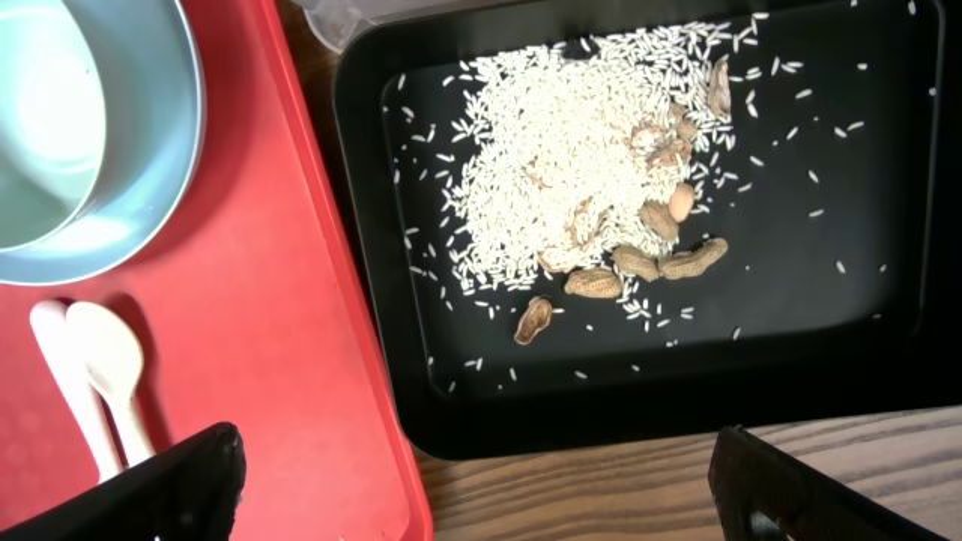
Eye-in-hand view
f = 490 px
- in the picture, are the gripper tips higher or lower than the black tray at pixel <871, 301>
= lower
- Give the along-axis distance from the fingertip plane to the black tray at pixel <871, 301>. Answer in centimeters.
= 13.8
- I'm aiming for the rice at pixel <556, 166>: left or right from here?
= right
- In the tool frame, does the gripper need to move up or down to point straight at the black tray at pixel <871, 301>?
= down
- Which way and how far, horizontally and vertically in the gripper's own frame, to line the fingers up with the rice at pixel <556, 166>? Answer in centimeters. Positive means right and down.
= [3.5, -2.2]
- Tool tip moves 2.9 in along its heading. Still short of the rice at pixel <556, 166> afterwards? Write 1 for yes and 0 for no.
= 1
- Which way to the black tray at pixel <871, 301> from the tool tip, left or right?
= right
